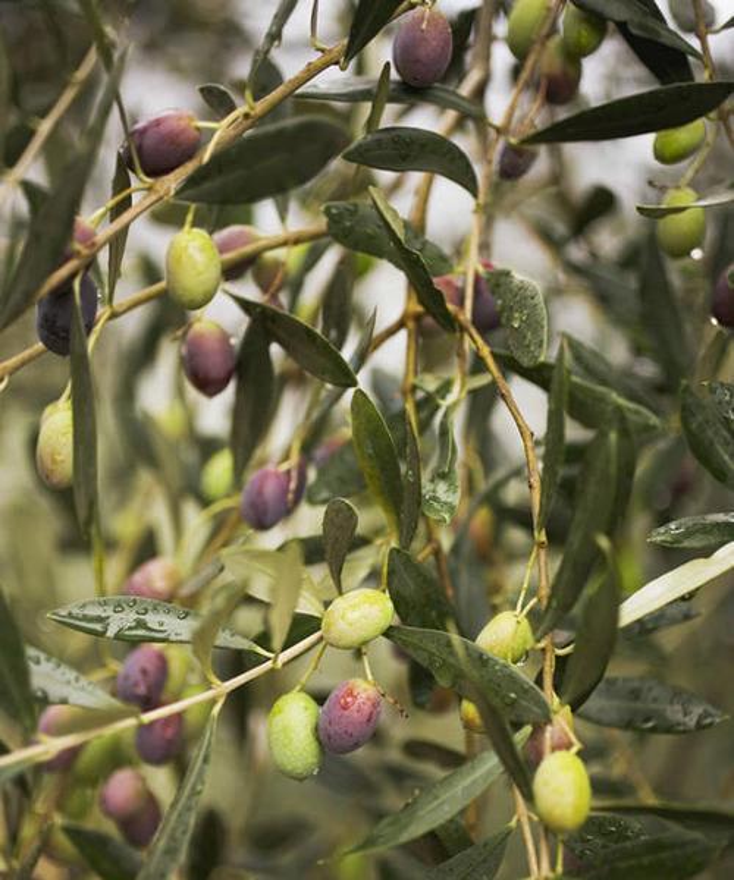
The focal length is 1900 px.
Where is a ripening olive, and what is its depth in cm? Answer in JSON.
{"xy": [56, 446], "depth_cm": 46.5}
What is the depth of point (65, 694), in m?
0.431
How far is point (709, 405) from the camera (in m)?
0.476
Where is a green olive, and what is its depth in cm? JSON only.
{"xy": [294, 735], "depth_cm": 44.0}
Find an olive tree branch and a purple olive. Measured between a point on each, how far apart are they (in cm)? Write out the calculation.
Olive tree branch: at (191, 166), depth ≈ 45.4 cm
Purple olive: at (63, 314), depth ≈ 44.5 cm
Gap across the image ≈ 4.6 cm
Depth gap = 45.4 - 44.5 = 0.9 cm
Distance = √(gap across the image² + depth gap²) = √(4.6² + 0.9²) = 4.7 cm
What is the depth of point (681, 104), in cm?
47.0
